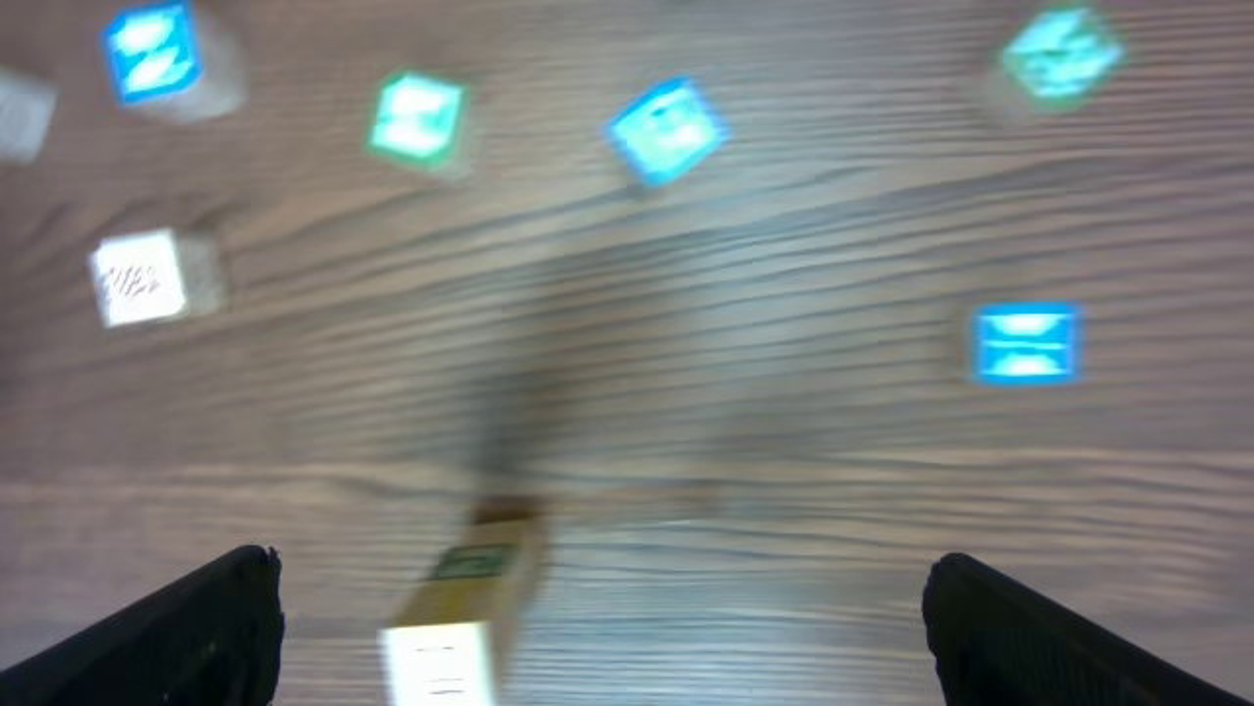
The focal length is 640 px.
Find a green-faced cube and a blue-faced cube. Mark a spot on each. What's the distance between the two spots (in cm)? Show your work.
Green-faced cube: at (420, 116), depth ≈ 23.6 cm
Blue-faced cube: at (669, 130), depth ≈ 23.2 cm
Difference across the image ≈ 9.2 cm
Depth difference = 23.6 - 23.2 = 0.4 cm
Distance = sqrt(difference across the image^2 + depth difference^2) = sqrt(9.2^2 + 0.4^2) = 9.2 cm
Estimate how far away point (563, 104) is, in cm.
26.3
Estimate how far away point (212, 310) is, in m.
0.271
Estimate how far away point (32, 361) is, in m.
0.283
